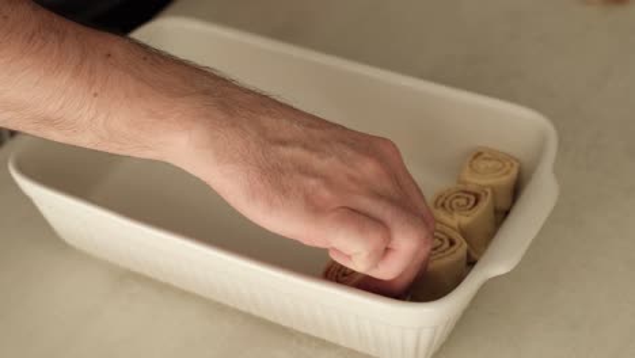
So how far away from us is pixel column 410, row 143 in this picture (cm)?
99.5

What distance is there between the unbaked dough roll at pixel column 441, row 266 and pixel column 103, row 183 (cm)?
26.0

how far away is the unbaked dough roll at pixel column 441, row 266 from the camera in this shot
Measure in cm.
88.1

